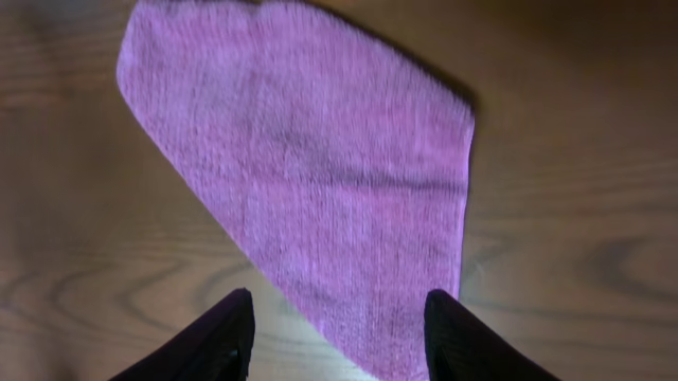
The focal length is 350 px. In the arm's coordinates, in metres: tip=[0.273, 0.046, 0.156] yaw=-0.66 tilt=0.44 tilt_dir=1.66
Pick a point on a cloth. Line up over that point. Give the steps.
Cloth: pixel (311, 133)
Spot straight below the gripper: (407, 213)
Gap right in the image ≈ -0.075 m
Gap up in the image ≈ 0.059 m
Image right, in the arm's axes = (cos(yaw), sin(yaw)) = (cos(-0.66), sin(-0.66)) = (0.790, -0.613)
Image up, in the arm's axes = (-sin(yaw), cos(yaw)) = (0.613, 0.790)
Move = gap right × image right + gap up × image up = -0.075 × (0.790, -0.613) + 0.059 × (0.613, 0.790) = (-0.023, 0.093) m
Target = tip + move = (0.273, 0.046) + (-0.023, 0.093) = (0.250, 0.139) m
Length of the move = √((-0.023)² + 0.093²) = 0.096 m
Lined up before the move (within 0.02 m)? 0.096 ≥ 0.02, so no
